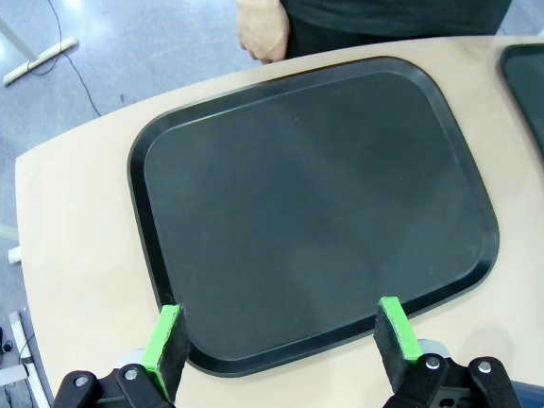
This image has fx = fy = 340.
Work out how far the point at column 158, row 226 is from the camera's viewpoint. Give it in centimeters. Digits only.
31.5

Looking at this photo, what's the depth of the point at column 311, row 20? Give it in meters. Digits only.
0.405

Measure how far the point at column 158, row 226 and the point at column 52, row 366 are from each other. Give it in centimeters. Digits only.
20.1

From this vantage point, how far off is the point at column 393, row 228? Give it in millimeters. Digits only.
312

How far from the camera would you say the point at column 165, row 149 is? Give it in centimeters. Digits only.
33.2

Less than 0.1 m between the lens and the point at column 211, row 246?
no

